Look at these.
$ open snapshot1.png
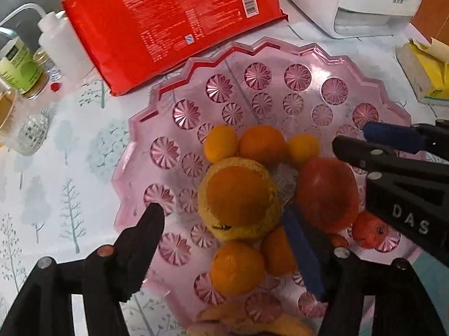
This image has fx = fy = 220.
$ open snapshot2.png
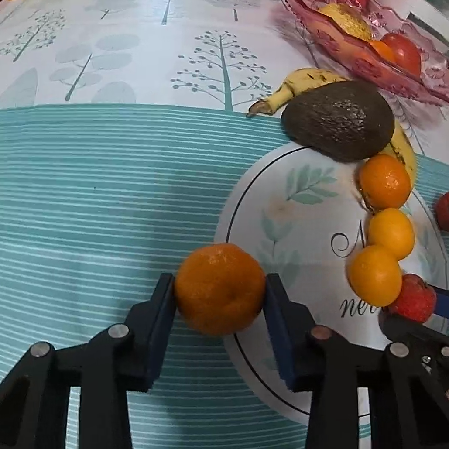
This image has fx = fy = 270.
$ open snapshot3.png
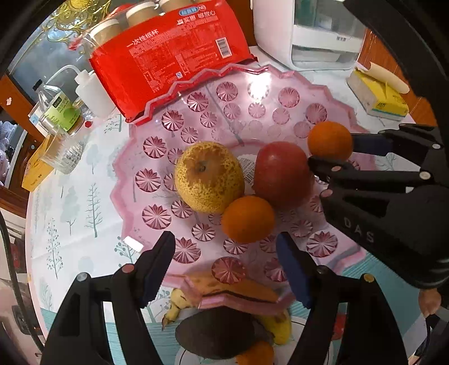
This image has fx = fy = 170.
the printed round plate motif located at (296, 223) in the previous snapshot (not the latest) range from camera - 15.8cm
